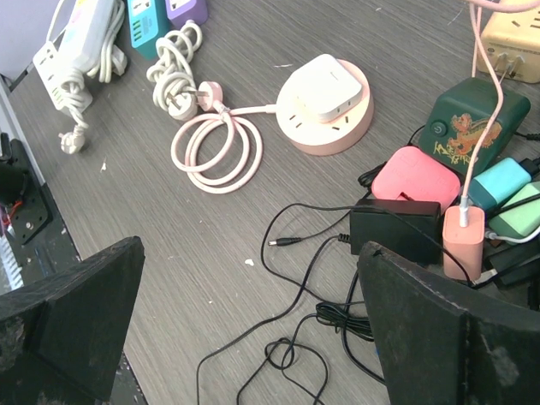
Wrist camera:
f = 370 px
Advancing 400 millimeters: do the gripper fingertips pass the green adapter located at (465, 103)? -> yes
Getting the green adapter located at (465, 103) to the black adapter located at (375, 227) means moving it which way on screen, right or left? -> left
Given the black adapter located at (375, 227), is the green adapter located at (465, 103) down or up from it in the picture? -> up
